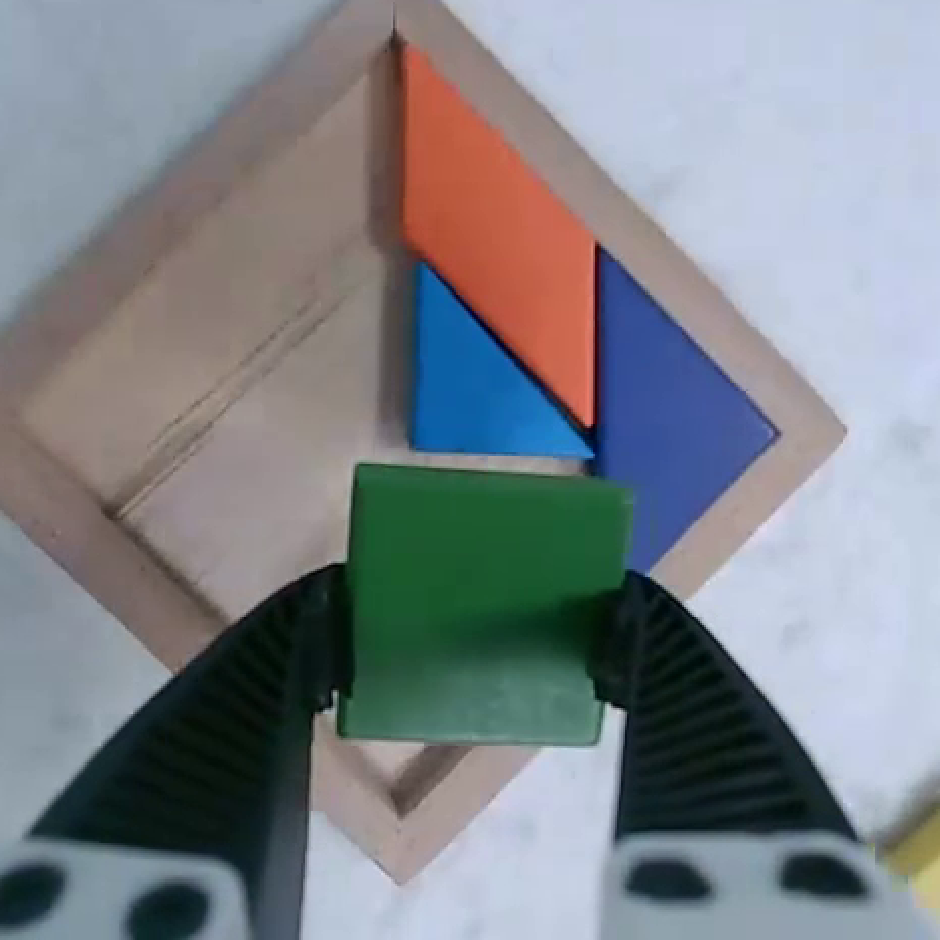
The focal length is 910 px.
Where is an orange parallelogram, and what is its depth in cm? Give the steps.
Position in the image: (497, 222)
Endpoints: (448, 282), (547, 187)
Size in the image = sqrt((547 - 448)**2 + (282 - 187)**2) = 137 px
True size ~ 2.3 cm
Depth = focal length * true size / size in the image = 910 * 2.3 / 137 = 15.3 cm
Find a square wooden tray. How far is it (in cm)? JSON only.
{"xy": [164, 218], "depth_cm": 15.5}
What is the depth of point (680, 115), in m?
0.163
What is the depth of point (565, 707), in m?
0.124
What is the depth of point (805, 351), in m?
0.169
